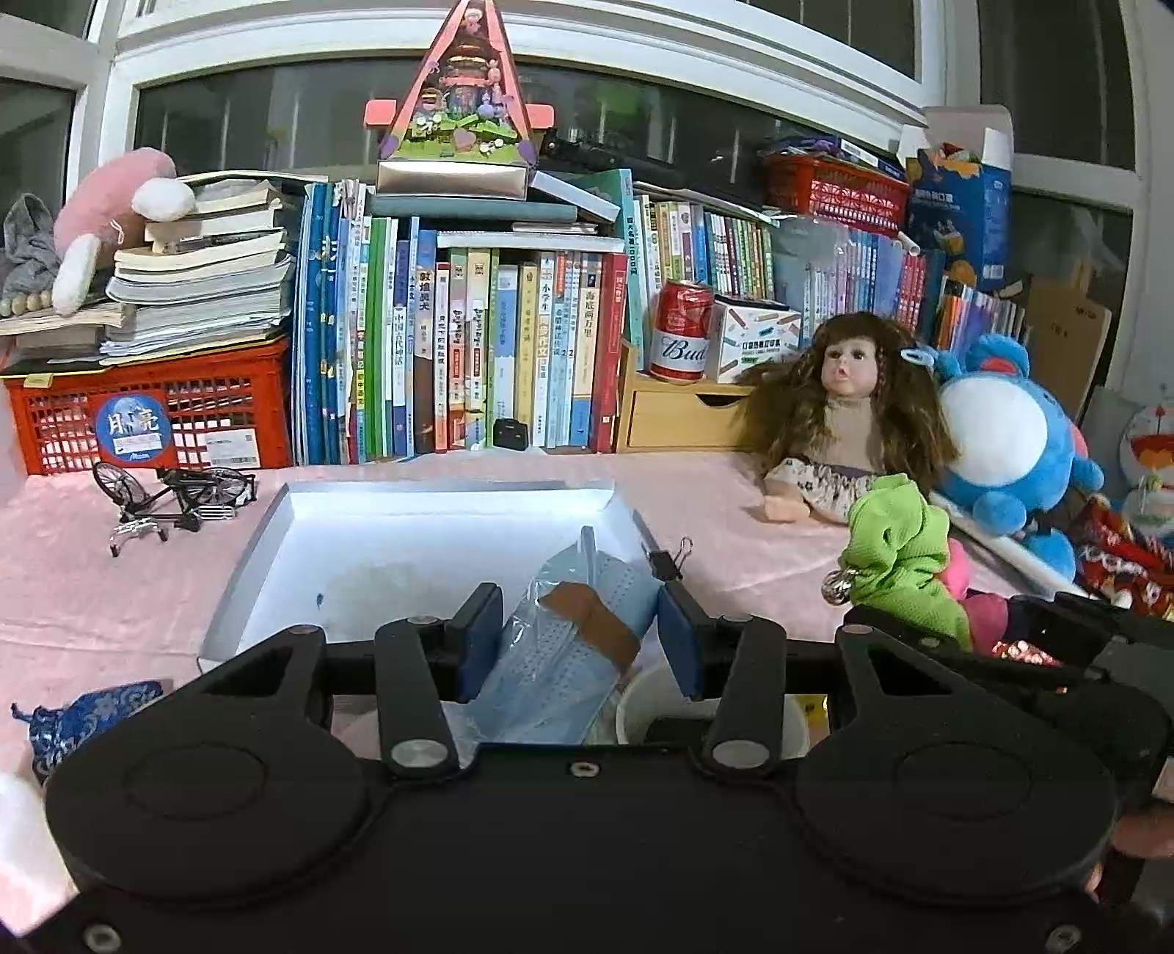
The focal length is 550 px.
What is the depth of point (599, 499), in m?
0.495
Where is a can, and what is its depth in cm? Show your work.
Location: (687, 303)
Edges: (674, 381), (687, 282)
Apparent size = √((687 − 674)² + (381 − 282)²) = 100 px
Physical size ≈ 11.6 cm
Depth = focal length × physical size ÷ apparent size = 550 × 11.6 ÷ 100 = 63.8 cm
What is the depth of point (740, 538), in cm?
49.0
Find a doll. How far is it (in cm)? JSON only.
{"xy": [845, 412], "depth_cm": 54.1}
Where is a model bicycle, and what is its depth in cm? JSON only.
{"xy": [205, 494], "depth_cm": 42.4}
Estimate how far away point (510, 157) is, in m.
0.556
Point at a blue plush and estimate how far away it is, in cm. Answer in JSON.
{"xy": [1021, 452], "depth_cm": 42.8}
